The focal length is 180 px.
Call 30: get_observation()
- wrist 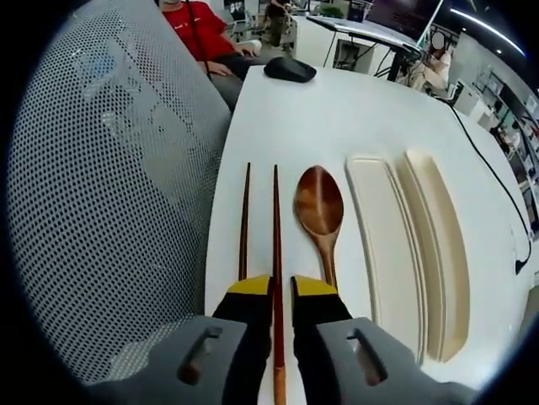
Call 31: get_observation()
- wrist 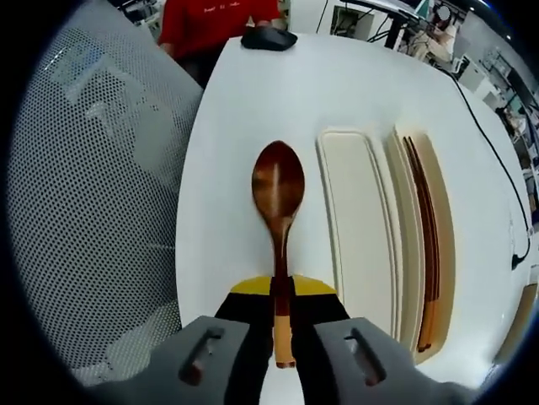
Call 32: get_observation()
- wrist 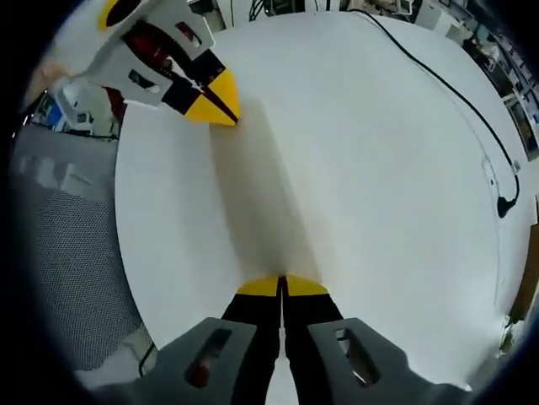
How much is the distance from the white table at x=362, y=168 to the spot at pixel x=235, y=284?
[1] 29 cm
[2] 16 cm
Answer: 2
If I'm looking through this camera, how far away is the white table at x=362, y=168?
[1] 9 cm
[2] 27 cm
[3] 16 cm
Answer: 3
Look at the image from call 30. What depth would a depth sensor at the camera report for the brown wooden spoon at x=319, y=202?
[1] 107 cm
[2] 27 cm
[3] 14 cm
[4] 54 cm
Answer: 3
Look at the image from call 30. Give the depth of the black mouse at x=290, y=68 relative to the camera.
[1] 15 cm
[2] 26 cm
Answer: 2
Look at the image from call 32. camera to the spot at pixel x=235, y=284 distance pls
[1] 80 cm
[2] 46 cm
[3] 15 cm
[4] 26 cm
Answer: 3
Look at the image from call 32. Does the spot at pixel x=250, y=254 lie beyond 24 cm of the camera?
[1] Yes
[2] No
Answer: 2
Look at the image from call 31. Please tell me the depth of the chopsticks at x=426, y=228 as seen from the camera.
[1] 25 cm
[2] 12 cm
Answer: 2
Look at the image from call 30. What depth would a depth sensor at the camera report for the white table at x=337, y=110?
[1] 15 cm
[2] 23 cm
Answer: 2
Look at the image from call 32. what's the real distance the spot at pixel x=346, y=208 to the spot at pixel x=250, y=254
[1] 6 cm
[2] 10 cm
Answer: 2
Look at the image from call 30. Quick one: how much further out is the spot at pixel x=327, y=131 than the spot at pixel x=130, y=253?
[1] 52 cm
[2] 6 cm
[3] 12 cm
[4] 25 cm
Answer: 3
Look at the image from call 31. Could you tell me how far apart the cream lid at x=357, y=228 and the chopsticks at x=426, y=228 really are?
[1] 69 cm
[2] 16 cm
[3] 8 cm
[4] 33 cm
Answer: 3
